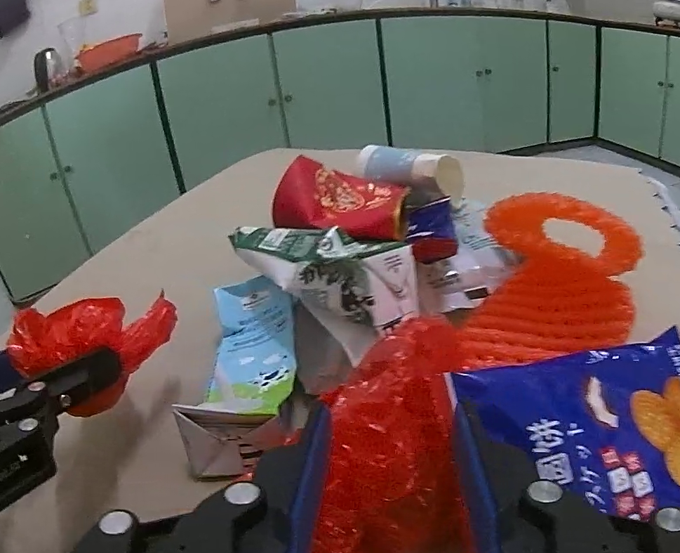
Checking the point at <549, 207> against the crinkled red plastic bag at <391, 440>, the farther from the camera turns out to be the point at <549, 207>.
Checking the point at <671, 383> against the point at <299, 31>, the farther from the camera turns out to be the point at <299, 31>.
Checking the point at <52, 101> against the blue snack packet at <602, 425>, the farther from the camera turns out to be the point at <52, 101>.
Checking the point at <516, 278> against the point at <367, 415>, the farther from the camera turns out to be the point at <516, 278>.
The depth at the point at <585, 177> is 39.2 centimetres.
The blue snack packet at <602, 425> lies at a distance from the crinkled red plastic bag at <391, 440> of about 7.7 centimetres.
